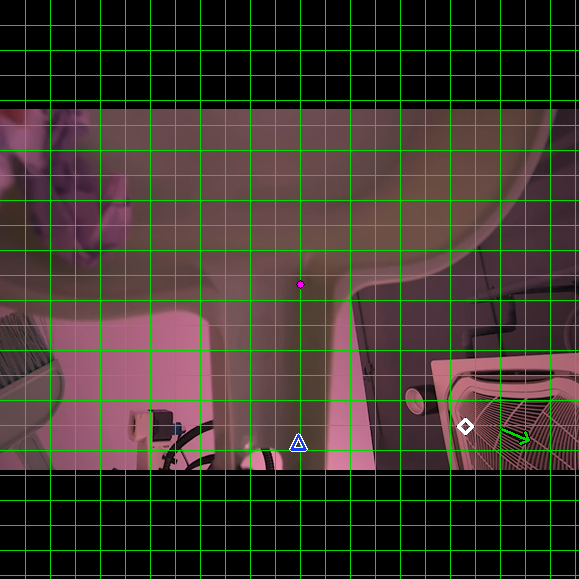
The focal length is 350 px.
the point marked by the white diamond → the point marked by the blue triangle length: 229.8 centimeters
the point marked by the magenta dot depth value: 8.2 centimeters
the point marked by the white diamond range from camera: 208.6 centimeters
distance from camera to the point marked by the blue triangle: 9.3 centimeters
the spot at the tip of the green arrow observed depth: 177.3 centimeters
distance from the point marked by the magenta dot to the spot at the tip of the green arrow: 209.2 centimeters
